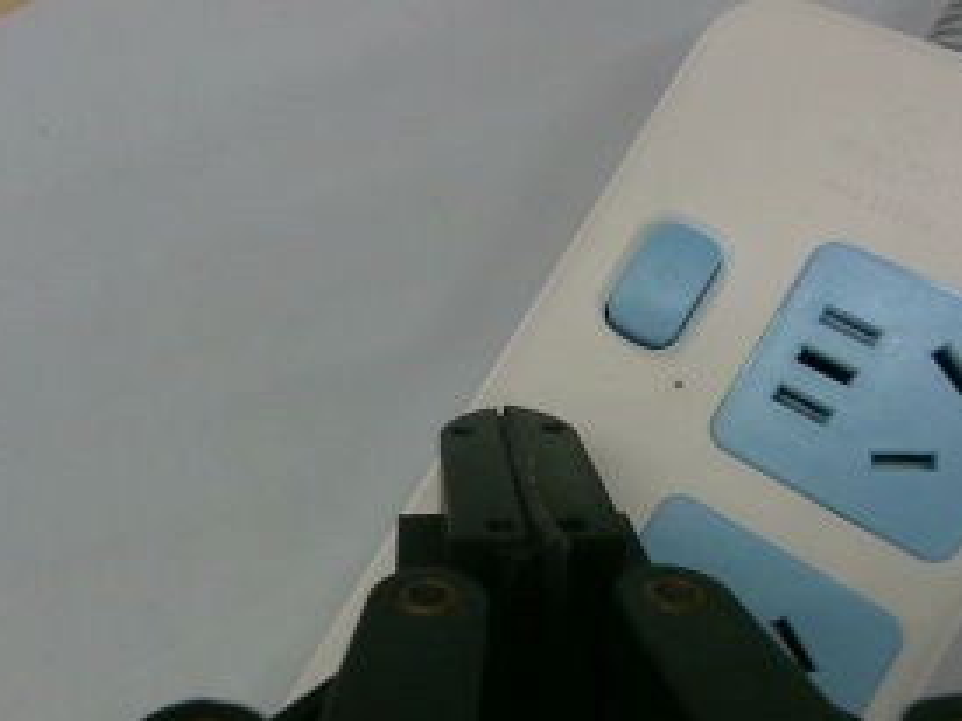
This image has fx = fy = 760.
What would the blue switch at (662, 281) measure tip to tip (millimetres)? Approximately 19 millimetres
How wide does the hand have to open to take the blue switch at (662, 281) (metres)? Approximately 0.013 metres
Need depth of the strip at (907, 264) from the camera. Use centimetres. Approximately 10.3 centimetres
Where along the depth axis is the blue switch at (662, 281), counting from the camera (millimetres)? Approximately 109 millimetres
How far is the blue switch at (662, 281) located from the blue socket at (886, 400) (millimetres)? Approximately 34 millimetres
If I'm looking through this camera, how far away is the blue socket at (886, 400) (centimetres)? Approximately 10.1 centimetres
